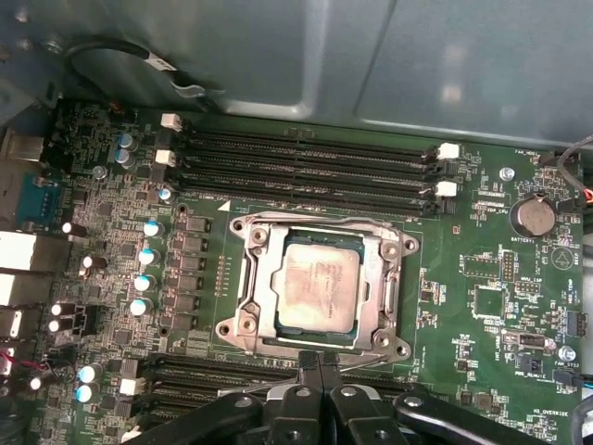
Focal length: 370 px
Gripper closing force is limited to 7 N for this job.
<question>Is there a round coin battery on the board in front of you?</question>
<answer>Yes, there is a round coin battery on the right side of the board.</answer>
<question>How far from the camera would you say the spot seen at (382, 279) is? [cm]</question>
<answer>It's roughly 19.1 centimeters from the lens.</answer>
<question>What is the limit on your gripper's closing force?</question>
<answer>7 N</answer>
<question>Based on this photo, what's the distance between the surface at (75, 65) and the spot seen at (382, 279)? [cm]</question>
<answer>Close to 18.0 centimeters.</answer>
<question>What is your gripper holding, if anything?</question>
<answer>Nothing that can be seen.</answer>
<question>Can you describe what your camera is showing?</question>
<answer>A green circuit board with a processor in a metal socket frame, black memory slots on either side of it and a coin battery sits in a grey metal case, with my black gripper at the bottom edge.</answer>
